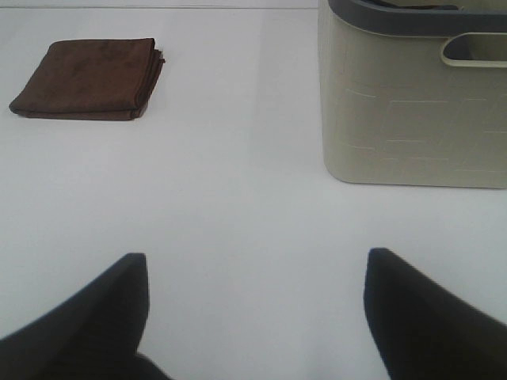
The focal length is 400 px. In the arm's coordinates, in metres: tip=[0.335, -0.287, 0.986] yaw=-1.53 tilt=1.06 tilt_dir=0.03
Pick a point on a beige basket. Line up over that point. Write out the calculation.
Beige basket: pixel (411, 119)
Spot straight below the gripper: below the image
Gap right in the image ≈ 0.146 m
Gap up in the image ≈ 0.208 m
Image right, in the arm's axes = (cos(yaw), sin(yaw)) = (cos(-1.53), sin(-1.53)) = (0.041, -0.999)
Image up, in the arm's axes = (-sin(yaw), cos(yaw)) = (0.999, 0.041)
Move = gap right · image right + gap up · image up = 0.146 · (0.041, -0.999) + 0.208 · (0.999, 0.041) = (0.214, -0.137) m
Goal = tip + move = (0.335, -0.287) + (0.214, -0.137) = (0.549, -0.424) m
Length of the move = √(0.214² + (-0.137)²) = 0.254 m
Already lined up (within 0.02 m)? 0.254 ≥ 0.02, so no
